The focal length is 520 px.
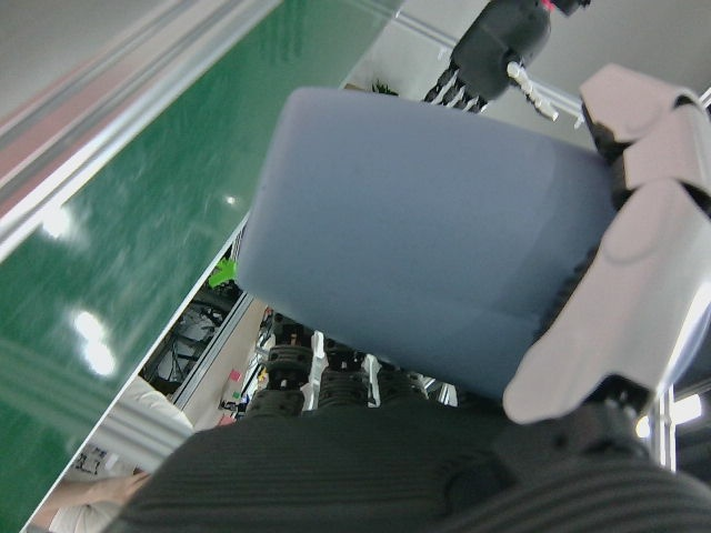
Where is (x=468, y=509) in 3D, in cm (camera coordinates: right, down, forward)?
(1.8, 3.9, 8.5)

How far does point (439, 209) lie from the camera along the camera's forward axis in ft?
0.381

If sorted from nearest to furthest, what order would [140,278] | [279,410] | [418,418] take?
1. [418,418]
2. [279,410]
3. [140,278]

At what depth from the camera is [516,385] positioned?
0.325 ft

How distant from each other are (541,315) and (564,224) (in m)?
0.022

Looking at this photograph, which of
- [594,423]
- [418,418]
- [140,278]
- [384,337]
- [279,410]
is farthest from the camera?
[140,278]

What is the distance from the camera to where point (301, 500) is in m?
0.087

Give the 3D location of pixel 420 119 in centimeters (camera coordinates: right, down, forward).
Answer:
(1.5, -3.5, 12.1)

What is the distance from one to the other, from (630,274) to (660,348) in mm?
14

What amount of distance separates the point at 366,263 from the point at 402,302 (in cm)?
1.3

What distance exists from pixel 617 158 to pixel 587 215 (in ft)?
0.058

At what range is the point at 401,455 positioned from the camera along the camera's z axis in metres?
0.096

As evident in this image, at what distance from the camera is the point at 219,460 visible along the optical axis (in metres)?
0.098

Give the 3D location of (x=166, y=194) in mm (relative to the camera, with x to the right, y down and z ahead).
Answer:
(-146, -58, 394)

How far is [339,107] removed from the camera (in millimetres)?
125

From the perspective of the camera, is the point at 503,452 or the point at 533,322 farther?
the point at 533,322

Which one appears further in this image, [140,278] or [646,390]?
[140,278]

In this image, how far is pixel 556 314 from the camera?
0.115 m

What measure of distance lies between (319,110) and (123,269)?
0.304 meters

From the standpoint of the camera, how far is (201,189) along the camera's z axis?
1.465 ft

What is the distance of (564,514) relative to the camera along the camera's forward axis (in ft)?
0.252

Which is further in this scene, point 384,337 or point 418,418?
point 384,337

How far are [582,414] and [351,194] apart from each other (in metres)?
0.066
